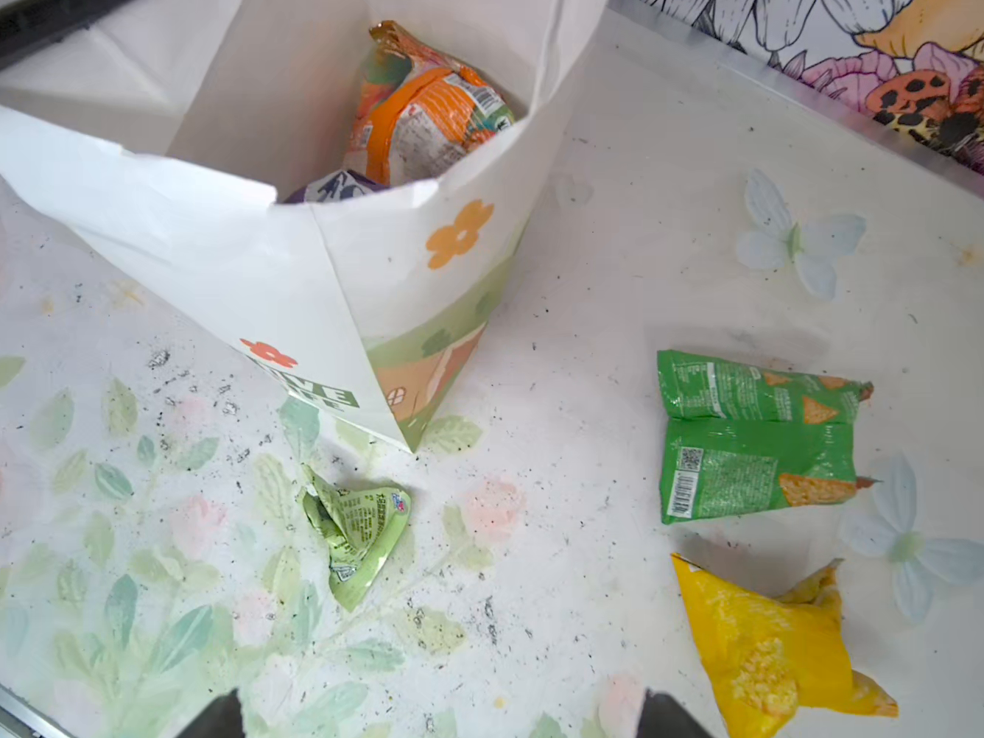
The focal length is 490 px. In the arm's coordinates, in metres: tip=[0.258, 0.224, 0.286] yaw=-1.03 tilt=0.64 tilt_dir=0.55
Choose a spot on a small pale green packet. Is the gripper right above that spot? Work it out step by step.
Small pale green packet: at (356, 531)
Going straight down, the gripper lands at: (438, 580)
Error right in the image ≈ -0.055 m
Error up in the image ≈ 0.034 m
Image right, in the arm's axes = (cos(yaw), sin(yaw)) = (cos(-1.03), sin(-1.03)) = (0.515, -0.857)
Image up, in the arm's axes = (-sin(yaw), cos(yaw)) = (0.857, 0.515)
Move = error right × image right + error up × image up = -0.055 × (0.515, -0.857) + 0.034 × (0.857, 0.515) = (0.001, 0.065) m
Goal = tip + move = (0.258, 0.224) + (0.001, 0.065) = (0.259, 0.289) m
Distance to move = √(0.001² + 0.065²) = 0.065 m
Lined up (within 0.02 m)? 0.065 ≥ 0.02, so no
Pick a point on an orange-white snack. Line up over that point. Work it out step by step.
Orange-white snack: at (420, 118)
Going straight down, the gripper lands at: (438, 580)
Error right in the image ≈ -0.009 m
Error up in the image ≈ 0.239 m
Image right, in the arm's axes = (cos(yaw), sin(yaw)) = (cos(-1.03), sin(-1.03)) = (0.515, -0.857)
Image up, in the arm's axes = (-sin(yaw), cos(yaw)) = (0.857, 0.515)
Move = error right × image right + error up × image up = -0.009 × (0.515, -0.857) + 0.239 × (0.857, 0.515) = (0.200, 0.131) m
Goal = tip + move = (0.258, 0.224) + (0.200, 0.131) = (0.458, 0.355) m
Distance to move = √(0.200² + 0.131²) = 0.239 m
Already lined up (within 0.02 m)? 0.239 ≥ 0.02, so no
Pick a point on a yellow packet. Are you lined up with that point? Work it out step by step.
Yellow packet: at (773, 655)
Going straight down, the gripper lands at: (438, 580)
Error right in the image ≈ 0.194 m
Error up in the image ≈ -0.032 m
Image right, in the arm's axes = (cos(yaw), sin(yaw)) = (cos(-1.03), sin(-1.03)) = (0.515, -0.857)
Image up, in the arm's axes = (-sin(yaw), cos(yaw)) = (0.857, 0.515)
Move = error right × image right + error up × image up = 0.194 × (0.515, -0.857) + (-0.032) × (0.857, 0.515) = (0.072, -0.183) m
Goal = tip + move = (0.258, 0.224) + (0.072, -0.183) = (0.330, 0.041) m
Distance to move = √(0.072² + (-0.183)²) = 0.197 m
Lined up (within 0.02 m)? 0.197 ≥ 0.02, so no
